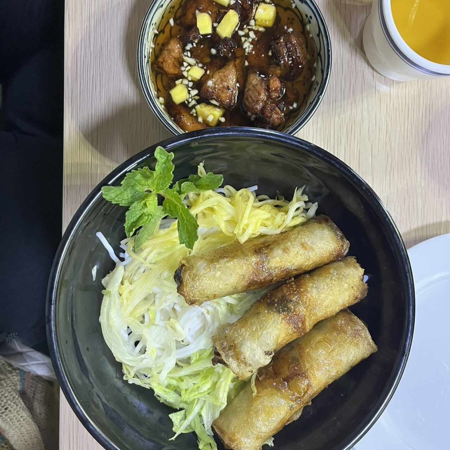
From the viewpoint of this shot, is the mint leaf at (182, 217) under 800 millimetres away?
Yep

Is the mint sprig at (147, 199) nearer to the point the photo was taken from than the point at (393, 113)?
Yep

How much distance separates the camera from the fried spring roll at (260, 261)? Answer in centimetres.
Approximately 39.0 centimetres.

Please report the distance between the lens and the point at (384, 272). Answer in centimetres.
Roughly 38.5 centimetres.

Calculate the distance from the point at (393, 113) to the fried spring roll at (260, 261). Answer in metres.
0.136 metres

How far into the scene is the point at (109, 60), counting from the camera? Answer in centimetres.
Depth: 43.6 centimetres.

